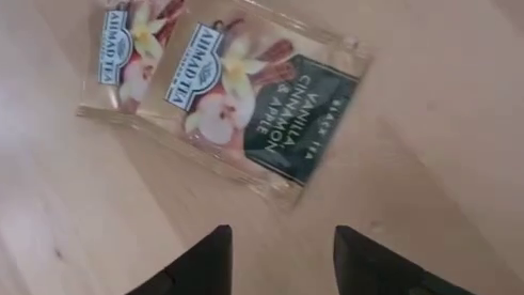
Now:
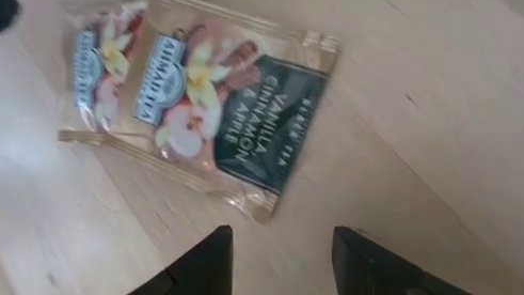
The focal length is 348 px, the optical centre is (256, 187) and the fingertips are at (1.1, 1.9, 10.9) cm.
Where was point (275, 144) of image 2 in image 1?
[304, 139]
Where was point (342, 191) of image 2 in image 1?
[362, 187]
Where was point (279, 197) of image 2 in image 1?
[303, 188]
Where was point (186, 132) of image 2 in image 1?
[218, 120]
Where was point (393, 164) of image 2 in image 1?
[411, 165]
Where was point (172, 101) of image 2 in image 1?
[206, 88]
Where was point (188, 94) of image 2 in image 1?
[223, 84]
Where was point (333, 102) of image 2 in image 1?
[361, 104]
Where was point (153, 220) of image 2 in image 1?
[173, 202]
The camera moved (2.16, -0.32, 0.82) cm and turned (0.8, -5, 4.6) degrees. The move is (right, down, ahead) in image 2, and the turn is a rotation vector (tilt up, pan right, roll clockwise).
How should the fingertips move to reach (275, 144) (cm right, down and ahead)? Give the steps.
In image 1: (304, 139)
Lens distortion: small
Without the rotation = (304, 139) rotated by (-0.8, 5, -4.6) degrees = (331, 138)
Shift in x = 331 − 275 = 56 px
Pixels from centre = 331 − 256 = 75 px
Depth = (focal length × move right − pixels from centre × move ahead) ÷ shift = (348 × 2.16 − 75 × 0.82) ÷ 56 = (751.68 − 61.5) ÷ 56 = 690.18 ÷ 56 = 12.3 cm
Right of the camera = (x − centre x) × depth ÷ focal length = (275 − 256) × 12.3 ÷ 348 = 0.7 cm
Down from the camera = (y − centre y) × depth ÷ focal length = (144 − 187) × 12.3 ÷ 348 = -1.5 cm
From the fingertips = (right, down, depth) − fingertips = (0.7, -1.5, 12.3) − (1.1, 1.9, 10.9) = (-0.4, -3.4, 1.4) cm
Would closing now pinch that exact spot? no
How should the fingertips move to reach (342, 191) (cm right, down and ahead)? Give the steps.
In image 1: (362, 187)
Lens distortion: small
Without the rotation = (362, 187) rotated by (-0.8, 5, -4.6) degrees = (396, 182)
Shift in x = 396 − 342 = 54 px
Pixels from centre = 396 − 256 = 140 px
Depth = (focal length × move right − pixels from centre × move ahead) ÷ shift = (348 × 2.16 − 140 × 0.82) ÷ 54 = (751.68 − 114.8) ÷ 54 = 636.88 ÷ 54 = 11.8 cm
Right of the camera = (x − centre x) × depth ÷ focal length = (342 − 256) × 11.8 ÷ 348 = 2.9 cm
Down from the camera = (y − centre y) × depth ÷ focal length = (191 − 187) × 11.8 ÷ 348 = 0.1 cm
From the fingertips = (right, down, depth) − fingertips = (2.9, 0.1, 11.8) − (1.1, 1.9, 10.9) = (1.8, -1.8, 0.9) cm
Would closing now pinch that exact spot? maybe
